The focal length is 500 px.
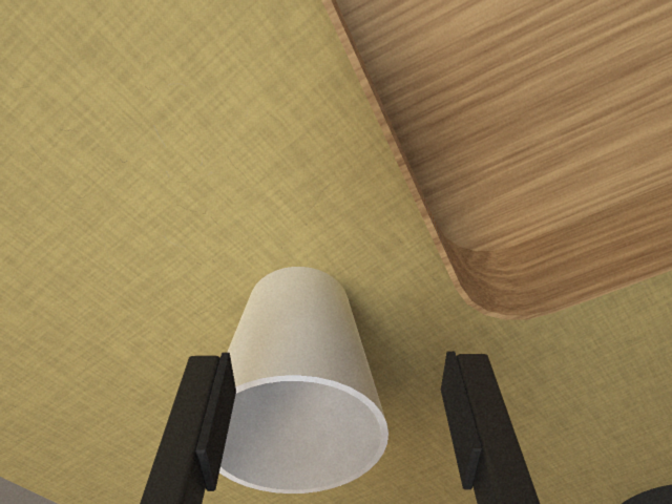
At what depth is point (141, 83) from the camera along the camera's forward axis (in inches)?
8.08

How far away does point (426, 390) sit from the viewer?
1.044 feet

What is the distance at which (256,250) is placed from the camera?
9.98 inches

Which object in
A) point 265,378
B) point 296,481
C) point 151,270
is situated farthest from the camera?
point 151,270

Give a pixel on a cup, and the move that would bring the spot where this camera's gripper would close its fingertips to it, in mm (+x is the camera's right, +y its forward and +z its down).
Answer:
(300, 416), offset (-19, 106, 48)

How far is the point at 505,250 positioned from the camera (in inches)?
9.95

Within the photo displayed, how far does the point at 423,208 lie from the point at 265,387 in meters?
0.13

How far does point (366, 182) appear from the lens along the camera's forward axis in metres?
0.23

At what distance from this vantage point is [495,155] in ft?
0.74

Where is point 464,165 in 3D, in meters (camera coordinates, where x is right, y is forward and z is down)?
(0.059, 0.228, -0.040)

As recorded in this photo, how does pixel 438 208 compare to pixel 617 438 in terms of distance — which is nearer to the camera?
pixel 438 208

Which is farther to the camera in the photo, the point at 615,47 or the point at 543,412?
the point at 543,412

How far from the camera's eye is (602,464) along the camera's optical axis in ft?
1.22

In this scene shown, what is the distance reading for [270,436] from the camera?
0.24m

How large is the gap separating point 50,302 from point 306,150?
0.539 ft

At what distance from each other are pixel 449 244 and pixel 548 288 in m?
0.05

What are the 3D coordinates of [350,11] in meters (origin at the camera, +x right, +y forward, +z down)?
(0.005, 0.190, -0.092)

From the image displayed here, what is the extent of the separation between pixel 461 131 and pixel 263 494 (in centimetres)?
30.7
